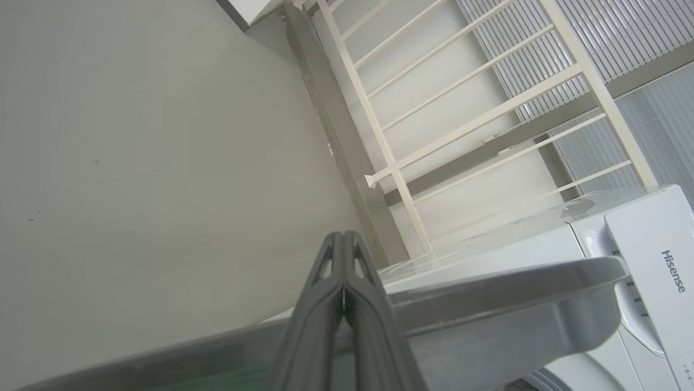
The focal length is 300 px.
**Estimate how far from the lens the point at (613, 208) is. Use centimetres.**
36.8 cm or so.

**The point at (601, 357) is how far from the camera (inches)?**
It's 14.8 in away.

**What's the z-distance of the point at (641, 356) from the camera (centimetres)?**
The depth is 36.4 cm.

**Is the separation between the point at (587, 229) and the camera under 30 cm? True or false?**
false

